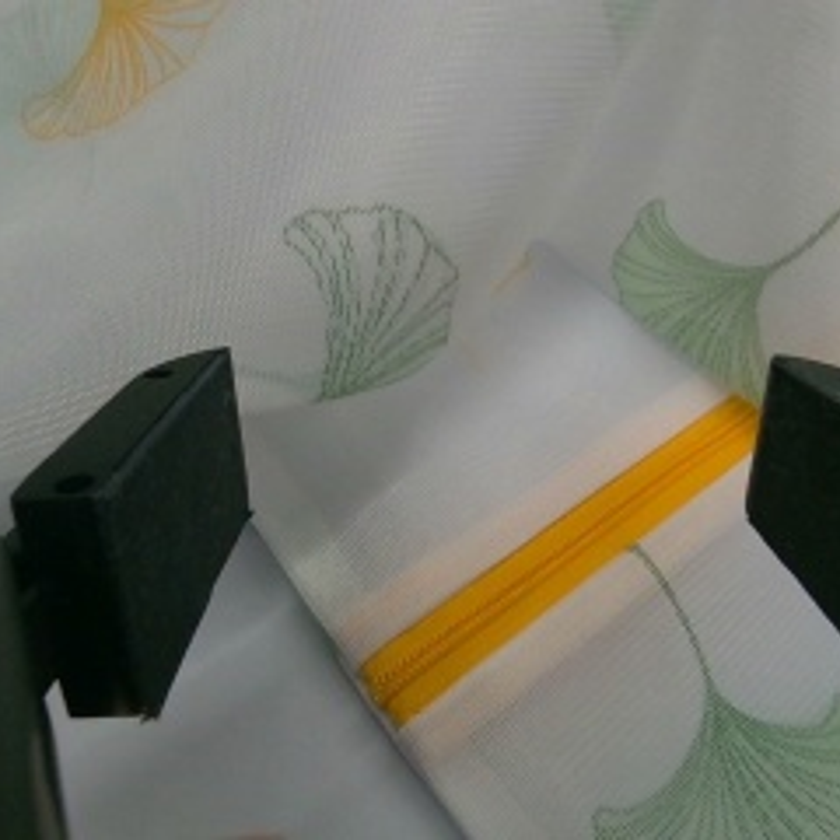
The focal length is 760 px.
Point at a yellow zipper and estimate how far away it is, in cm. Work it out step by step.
Pixel: (565, 554)
Edges: (545, 531), (584, 580)
Size in the image = sqrt((584 - 545)^2 + (580 - 531)^2) = 63 px
True size: about 1.2 cm
Distance from the camera = focal length * true size / size in the image = 760 * 1.2 / 63 = 14.5 cm
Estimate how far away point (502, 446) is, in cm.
15.7
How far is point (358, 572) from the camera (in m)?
0.14
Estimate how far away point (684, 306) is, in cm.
18.5
